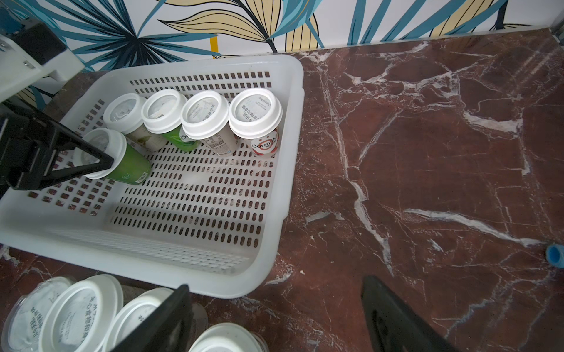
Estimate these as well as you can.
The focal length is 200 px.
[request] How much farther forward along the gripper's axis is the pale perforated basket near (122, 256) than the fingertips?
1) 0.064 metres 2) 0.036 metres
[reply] 1)
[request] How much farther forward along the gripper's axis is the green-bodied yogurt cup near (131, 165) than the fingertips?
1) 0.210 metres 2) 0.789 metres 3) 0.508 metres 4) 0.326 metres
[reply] 1)
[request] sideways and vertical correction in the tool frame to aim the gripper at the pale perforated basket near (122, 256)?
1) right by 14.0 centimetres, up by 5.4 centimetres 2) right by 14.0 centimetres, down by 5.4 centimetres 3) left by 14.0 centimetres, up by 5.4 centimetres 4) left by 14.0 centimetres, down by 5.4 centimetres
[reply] 4)
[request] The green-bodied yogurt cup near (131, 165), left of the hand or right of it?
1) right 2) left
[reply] 2)
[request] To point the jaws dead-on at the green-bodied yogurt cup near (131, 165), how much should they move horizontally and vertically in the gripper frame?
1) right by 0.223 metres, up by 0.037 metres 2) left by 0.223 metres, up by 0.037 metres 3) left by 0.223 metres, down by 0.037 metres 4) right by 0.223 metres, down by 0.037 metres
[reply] 3)
